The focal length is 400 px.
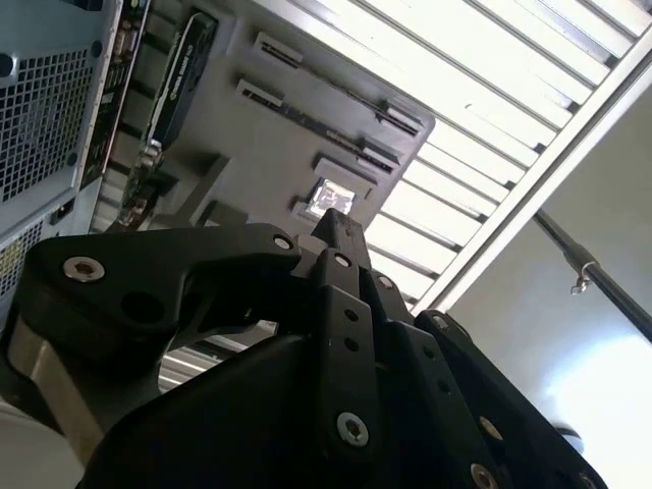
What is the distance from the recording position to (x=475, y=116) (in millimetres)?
343

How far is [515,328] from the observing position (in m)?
1.511

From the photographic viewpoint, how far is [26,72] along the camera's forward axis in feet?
0.655

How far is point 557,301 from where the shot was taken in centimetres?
143.9

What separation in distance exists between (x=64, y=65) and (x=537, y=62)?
33.6cm

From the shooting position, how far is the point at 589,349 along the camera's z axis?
158.2 cm

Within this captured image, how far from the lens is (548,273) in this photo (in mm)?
1373

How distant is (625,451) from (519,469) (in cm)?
253.4

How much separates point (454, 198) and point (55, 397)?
1.199ft

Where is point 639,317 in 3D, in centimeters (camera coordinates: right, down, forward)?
(33.7, 7.9, 42.8)

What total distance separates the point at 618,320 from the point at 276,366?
5.955 ft

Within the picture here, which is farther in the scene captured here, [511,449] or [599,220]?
[599,220]

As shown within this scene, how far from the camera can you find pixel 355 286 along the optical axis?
4.25 inches

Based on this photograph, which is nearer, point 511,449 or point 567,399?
point 511,449

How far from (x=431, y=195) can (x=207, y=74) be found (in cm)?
22.3

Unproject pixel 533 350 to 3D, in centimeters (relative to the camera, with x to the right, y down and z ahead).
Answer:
(82.0, 42.2, 157.6)

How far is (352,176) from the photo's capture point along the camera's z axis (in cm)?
35.3

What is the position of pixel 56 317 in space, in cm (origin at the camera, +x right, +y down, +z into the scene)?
(-4.4, 1.2, 6.5)

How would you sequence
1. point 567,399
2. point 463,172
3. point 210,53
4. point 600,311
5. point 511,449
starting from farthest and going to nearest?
1. point 567,399
2. point 600,311
3. point 463,172
4. point 210,53
5. point 511,449

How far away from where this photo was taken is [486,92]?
332 mm

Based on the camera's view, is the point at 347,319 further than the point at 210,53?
No

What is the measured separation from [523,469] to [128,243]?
91 millimetres

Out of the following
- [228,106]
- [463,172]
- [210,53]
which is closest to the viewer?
[210,53]
